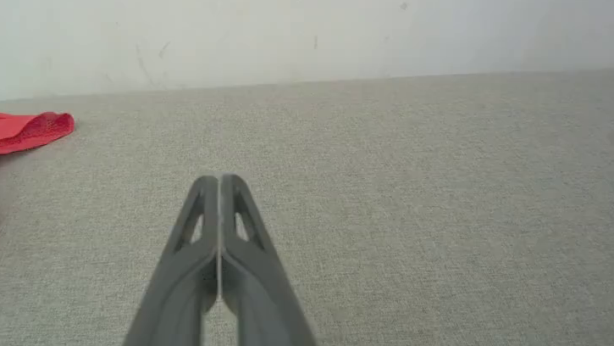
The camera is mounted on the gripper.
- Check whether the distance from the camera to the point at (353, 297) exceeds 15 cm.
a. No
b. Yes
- b. Yes
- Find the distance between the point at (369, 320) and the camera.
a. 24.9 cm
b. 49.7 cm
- a. 24.9 cm
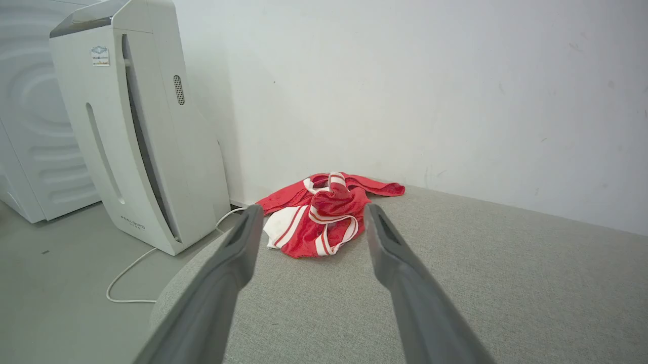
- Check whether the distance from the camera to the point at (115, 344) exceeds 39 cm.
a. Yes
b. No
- a. Yes
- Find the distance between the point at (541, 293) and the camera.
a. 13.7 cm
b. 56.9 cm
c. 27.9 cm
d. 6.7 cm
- c. 27.9 cm
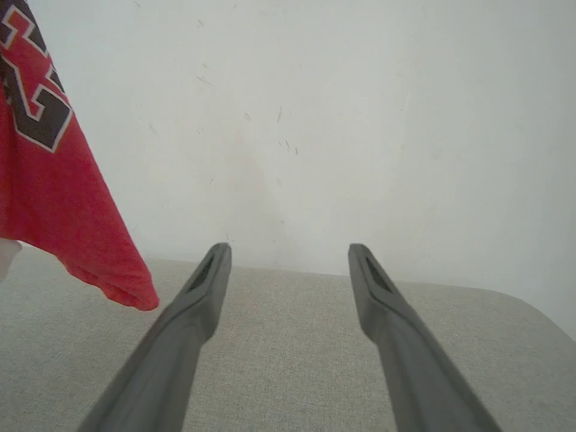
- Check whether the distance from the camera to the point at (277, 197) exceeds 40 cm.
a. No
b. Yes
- b. Yes
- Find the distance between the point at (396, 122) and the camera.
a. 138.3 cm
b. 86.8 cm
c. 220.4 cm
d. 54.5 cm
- d. 54.5 cm
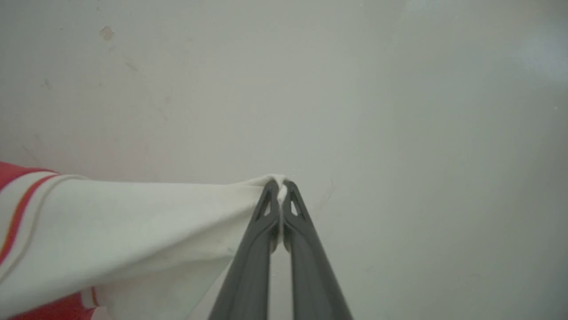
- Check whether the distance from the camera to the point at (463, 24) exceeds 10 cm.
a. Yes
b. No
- a. Yes
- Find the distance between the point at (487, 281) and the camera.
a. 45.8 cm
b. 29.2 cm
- b. 29.2 cm
